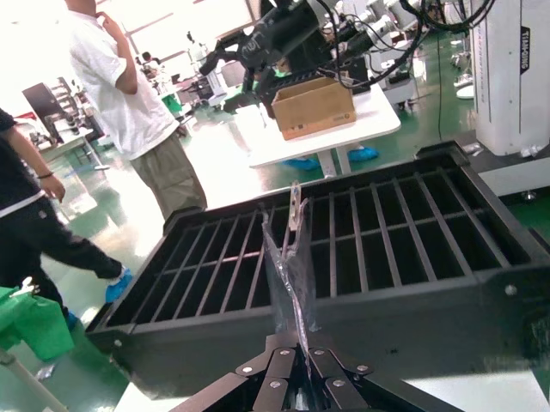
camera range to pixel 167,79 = 6.731 m
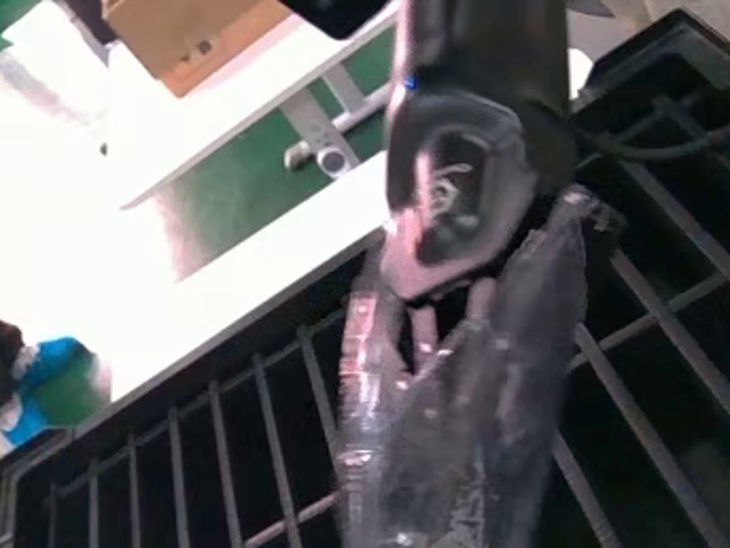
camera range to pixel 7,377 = 2.242 m
